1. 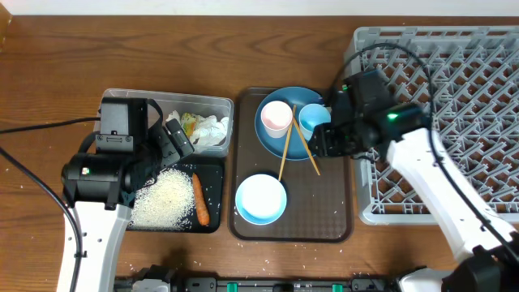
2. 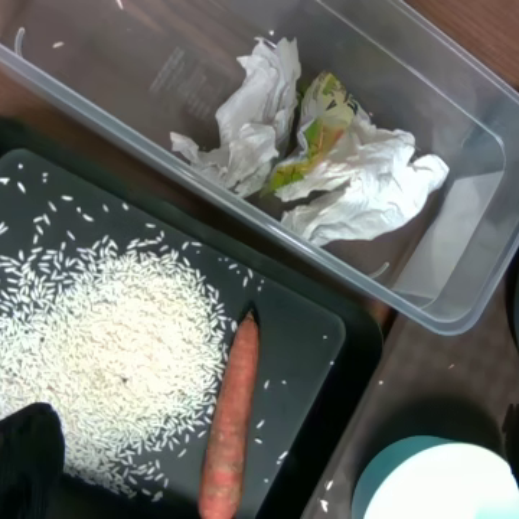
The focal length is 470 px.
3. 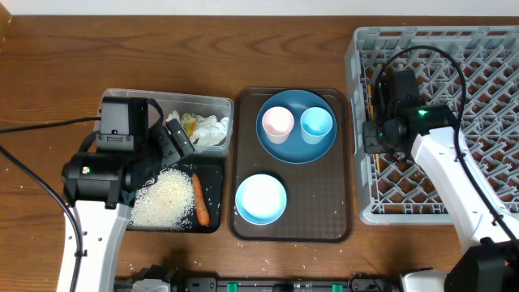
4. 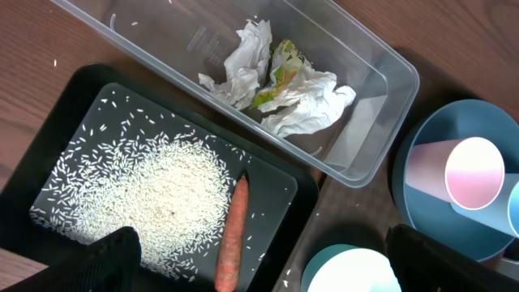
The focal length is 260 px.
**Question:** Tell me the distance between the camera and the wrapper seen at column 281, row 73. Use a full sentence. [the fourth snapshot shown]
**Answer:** The estimated depth of the wrapper seen at column 281, row 73 from the camera is 25.9cm.

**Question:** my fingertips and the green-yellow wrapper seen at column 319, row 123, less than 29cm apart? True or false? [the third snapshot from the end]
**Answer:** True.

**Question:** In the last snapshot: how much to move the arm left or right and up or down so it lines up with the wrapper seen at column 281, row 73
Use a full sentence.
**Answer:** The sideways and vertical offset from the gripper's axis to the wrapper seen at column 281, row 73 is 2.0cm to the right and 2.3cm up.

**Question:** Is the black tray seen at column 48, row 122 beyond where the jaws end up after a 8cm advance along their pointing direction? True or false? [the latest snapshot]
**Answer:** True.

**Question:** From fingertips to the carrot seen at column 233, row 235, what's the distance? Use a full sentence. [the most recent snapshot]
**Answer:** The carrot seen at column 233, row 235 is located 20.4cm from the end effector's fingertips.

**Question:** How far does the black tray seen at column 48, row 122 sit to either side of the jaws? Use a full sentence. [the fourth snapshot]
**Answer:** The sideways correction needed to align the end effector with the black tray seen at column 48, row 122 is 18.9cm to the left.

